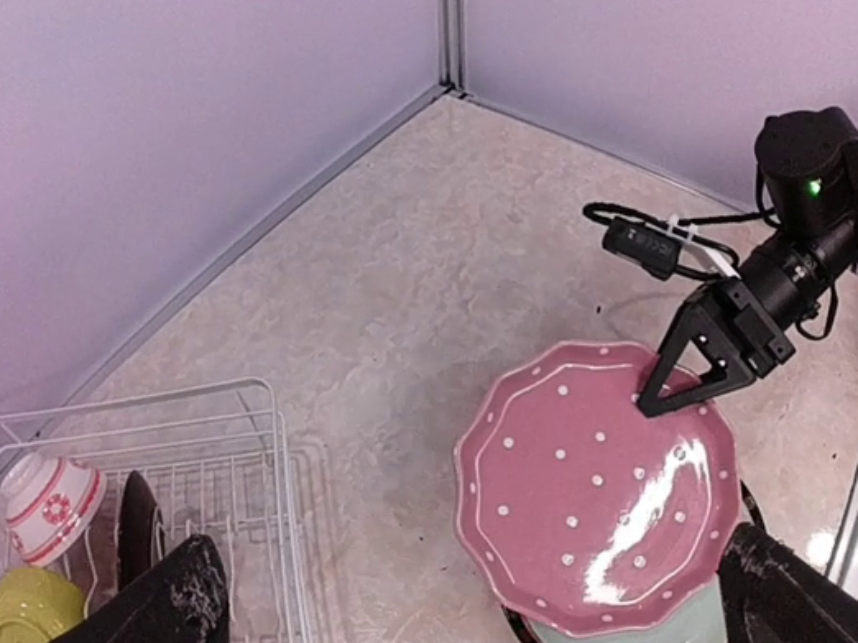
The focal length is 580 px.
lateral correction for the lime green bowl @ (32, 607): left
in-hand camera vertical offset from the gripper axis to the lime green bowl: down 25.8cm
the pink dotted plate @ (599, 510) distance from fingertips: 28.7cm
the lime green bowl forward distance from tips along the tool axis: 9.9cm
